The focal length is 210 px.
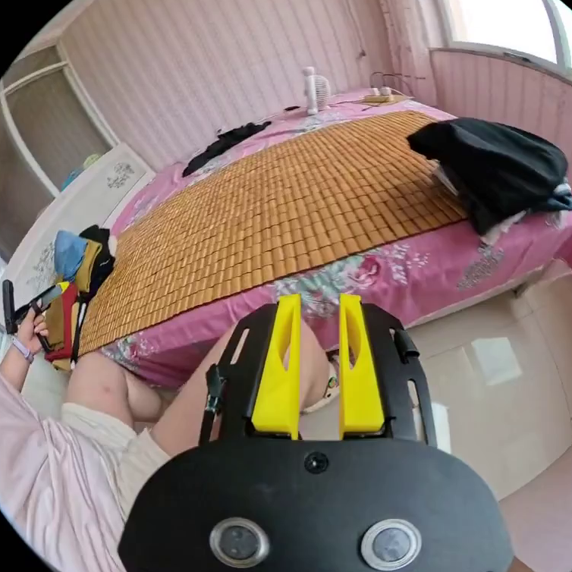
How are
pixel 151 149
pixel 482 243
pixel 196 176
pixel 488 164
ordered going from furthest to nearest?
pixel 151 149
pixel 196 176
pixel 482 243
pixel 488 164

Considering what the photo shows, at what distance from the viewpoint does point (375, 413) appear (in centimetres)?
5.5

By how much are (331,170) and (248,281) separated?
43.0cm

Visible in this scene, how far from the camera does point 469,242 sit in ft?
1.029

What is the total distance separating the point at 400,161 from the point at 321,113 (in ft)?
3.158

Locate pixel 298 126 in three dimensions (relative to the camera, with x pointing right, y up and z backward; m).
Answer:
(0.041, 0.924, -1.046)

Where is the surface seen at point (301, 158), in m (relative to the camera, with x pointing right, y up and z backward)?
(0.045, 0.474, -0.720)

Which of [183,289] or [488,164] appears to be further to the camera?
[183,289]

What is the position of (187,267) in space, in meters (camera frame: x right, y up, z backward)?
(-0.281, 0.054, -0.576)

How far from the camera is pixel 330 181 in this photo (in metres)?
0.552

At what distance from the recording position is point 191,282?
0.526 meters

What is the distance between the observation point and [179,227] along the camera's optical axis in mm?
772

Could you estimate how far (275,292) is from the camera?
0.412 m

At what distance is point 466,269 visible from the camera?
1.097ft

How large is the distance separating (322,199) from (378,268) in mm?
253

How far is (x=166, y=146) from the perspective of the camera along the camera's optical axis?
1.737 m

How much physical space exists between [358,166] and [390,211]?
9.58 inches

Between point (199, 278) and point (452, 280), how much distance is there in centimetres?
58.4

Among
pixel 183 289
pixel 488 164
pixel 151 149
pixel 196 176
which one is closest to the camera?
pixel 488 164

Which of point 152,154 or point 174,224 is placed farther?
point 152,154

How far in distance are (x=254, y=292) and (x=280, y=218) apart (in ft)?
0.706

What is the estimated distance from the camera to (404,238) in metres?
0.358

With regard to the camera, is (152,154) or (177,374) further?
(152,154)
